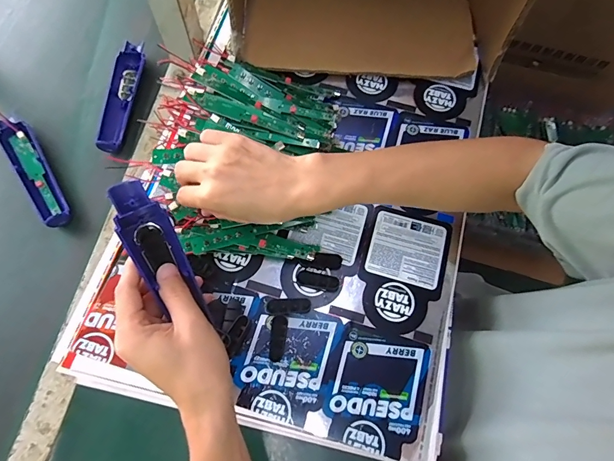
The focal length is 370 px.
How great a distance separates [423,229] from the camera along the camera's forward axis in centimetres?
44.2

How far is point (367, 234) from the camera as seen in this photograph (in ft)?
1.444

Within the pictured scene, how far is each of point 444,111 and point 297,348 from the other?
14.19 inches

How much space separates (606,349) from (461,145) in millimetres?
197

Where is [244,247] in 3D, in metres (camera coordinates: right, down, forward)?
(-0.069, 0.019, 0.414)

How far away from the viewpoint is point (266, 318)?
15.98 inches

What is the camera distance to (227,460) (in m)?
0.280

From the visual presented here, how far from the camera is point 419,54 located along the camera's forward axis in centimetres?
59.6

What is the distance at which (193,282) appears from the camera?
31.9 cm

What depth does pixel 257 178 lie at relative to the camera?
33.2 cm

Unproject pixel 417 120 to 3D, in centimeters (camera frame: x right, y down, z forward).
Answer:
(14.5, -14.5, 49.1)

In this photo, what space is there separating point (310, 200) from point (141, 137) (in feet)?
0.911

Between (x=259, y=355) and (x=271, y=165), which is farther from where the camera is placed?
(x=259, y=355)

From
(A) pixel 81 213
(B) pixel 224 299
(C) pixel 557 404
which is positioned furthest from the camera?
(A) pixel 81 213

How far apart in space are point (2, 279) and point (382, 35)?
621mm

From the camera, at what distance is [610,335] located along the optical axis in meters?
0.274

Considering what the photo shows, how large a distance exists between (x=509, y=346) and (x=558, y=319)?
0.058 metres

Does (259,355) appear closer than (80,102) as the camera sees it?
Yes

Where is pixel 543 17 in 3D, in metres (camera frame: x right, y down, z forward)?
(0.544, -0.491, 0.855)

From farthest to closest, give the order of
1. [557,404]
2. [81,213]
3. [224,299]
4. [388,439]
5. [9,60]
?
[9,60], [81,213], [224,299], [388,439], [557,404]

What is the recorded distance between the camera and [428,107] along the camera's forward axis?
503 mm

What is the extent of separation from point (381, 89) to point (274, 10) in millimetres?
229

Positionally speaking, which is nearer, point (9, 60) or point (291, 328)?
point (291, 328)
